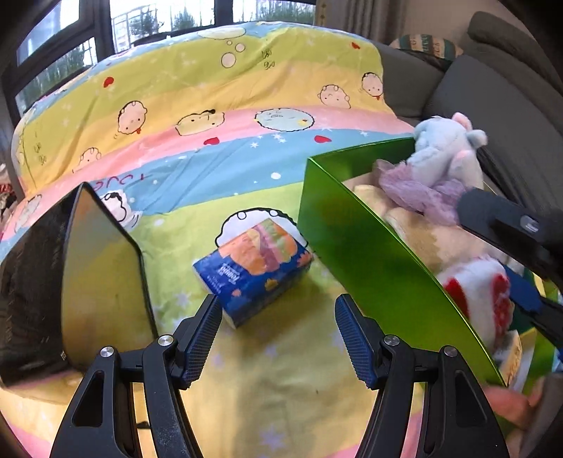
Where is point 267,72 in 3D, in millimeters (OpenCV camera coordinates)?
(-23, -340, 342)

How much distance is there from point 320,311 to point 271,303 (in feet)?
0.12

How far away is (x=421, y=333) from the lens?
98 millimetres

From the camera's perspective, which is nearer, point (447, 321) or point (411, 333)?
point (447, 321)

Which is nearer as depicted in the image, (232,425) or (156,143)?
(232,425)

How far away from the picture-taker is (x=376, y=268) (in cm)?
11.8

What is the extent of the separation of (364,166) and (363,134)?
207 mm

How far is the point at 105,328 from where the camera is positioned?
77 mm

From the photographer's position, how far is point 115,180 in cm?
23.6

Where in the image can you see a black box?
(46,282)

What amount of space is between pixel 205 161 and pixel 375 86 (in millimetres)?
473

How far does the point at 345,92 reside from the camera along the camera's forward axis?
40.0cm

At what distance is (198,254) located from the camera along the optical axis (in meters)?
0.18

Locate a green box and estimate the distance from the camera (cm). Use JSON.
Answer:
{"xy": [369, 254], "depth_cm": 12.0}

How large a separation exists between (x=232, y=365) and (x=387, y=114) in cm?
57.1

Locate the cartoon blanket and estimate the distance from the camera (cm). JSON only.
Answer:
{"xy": [218, 141], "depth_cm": 28.5}

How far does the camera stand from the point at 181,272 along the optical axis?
0.17 meters

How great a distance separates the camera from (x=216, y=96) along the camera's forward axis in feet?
1.13

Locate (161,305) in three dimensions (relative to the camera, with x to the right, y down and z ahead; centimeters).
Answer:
(-9.4, 5.1, 14.9)

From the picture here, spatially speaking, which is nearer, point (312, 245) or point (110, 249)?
point (110, 249)
